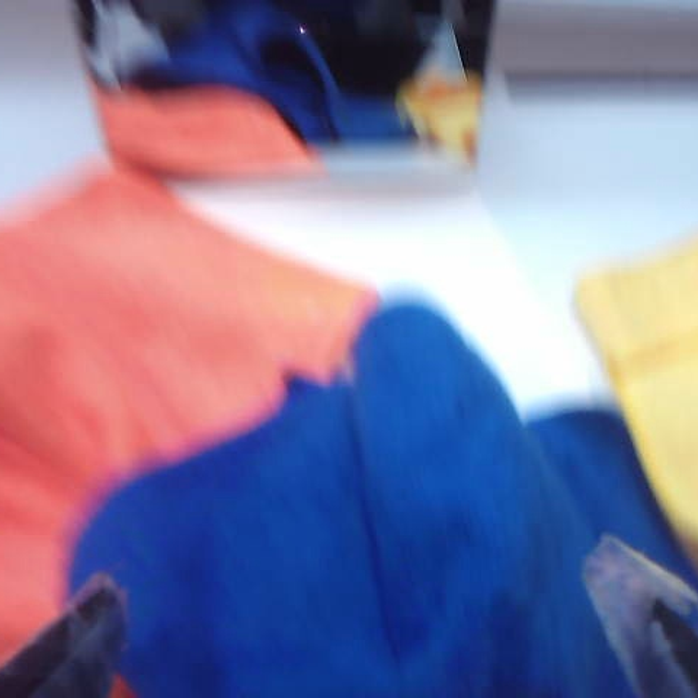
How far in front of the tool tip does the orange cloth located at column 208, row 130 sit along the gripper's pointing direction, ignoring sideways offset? 28 centimeters.
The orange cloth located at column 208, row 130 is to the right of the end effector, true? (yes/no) no
